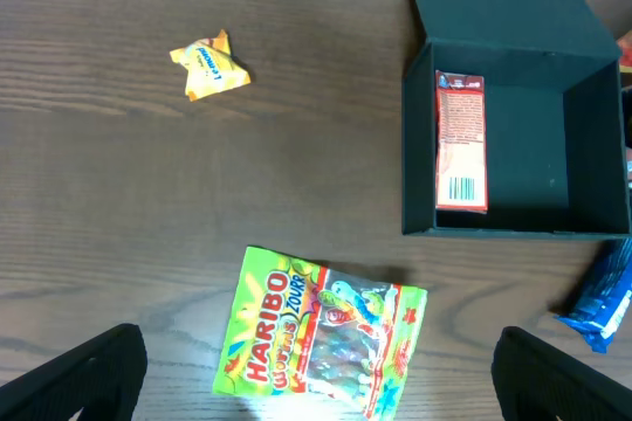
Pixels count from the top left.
<question>Seen from the camera, to align the gripper with the small yellow packet located at [218, 75], should I move the small yellow packet located at [218, 75] right or left?</question>
<answer>right</answer>
<question>Relative to the small yellow packet located at [218, 75], is a leftward gripper move in the camera view a move away from or toward it?</question>
<answer>toward</answer>
